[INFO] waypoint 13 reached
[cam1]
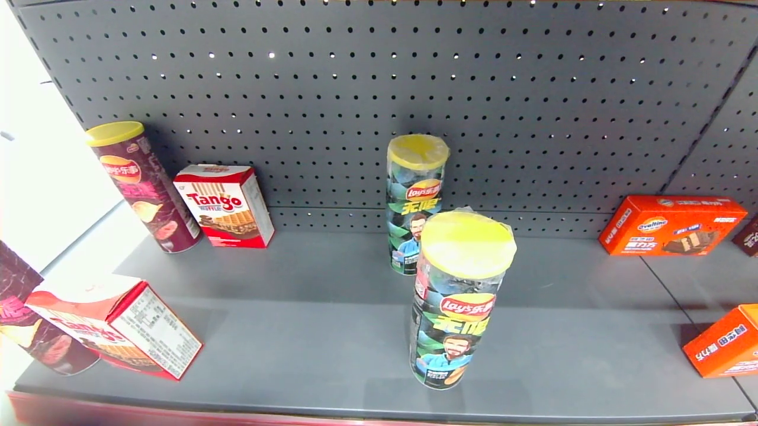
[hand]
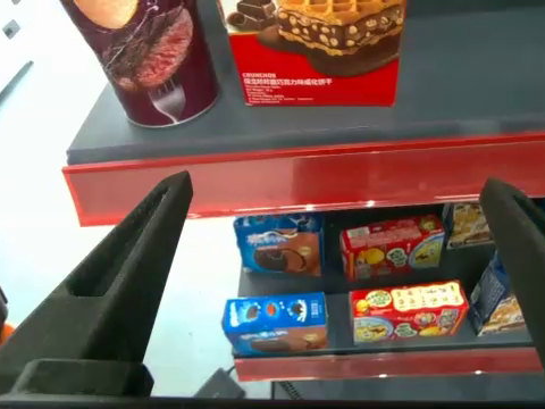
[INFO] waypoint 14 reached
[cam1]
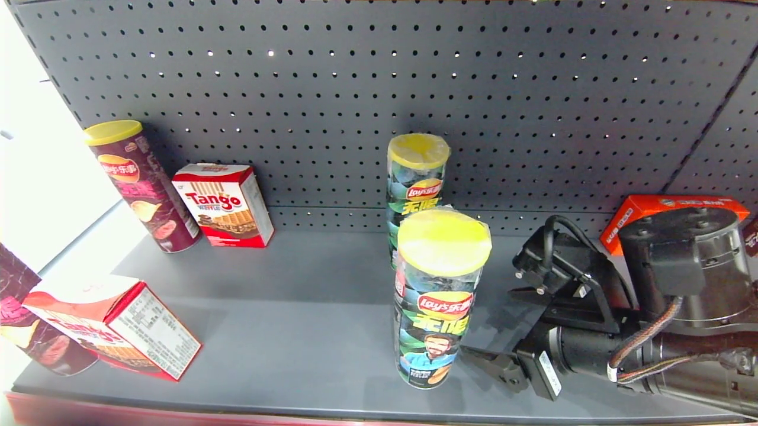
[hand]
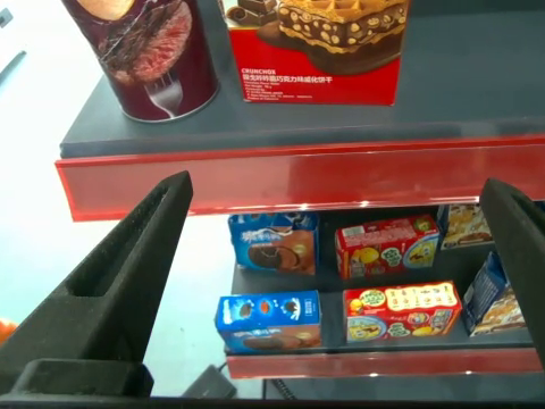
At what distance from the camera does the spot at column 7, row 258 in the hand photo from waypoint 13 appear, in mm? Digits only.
1482
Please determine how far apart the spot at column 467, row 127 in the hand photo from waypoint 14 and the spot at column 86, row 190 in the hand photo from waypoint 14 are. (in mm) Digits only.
231
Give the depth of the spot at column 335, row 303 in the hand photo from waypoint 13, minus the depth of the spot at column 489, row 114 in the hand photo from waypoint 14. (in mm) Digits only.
357
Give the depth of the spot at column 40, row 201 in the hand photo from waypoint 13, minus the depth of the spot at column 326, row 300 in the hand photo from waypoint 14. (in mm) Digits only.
1075
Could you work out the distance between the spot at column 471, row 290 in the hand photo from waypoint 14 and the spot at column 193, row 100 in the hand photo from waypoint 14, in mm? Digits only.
456
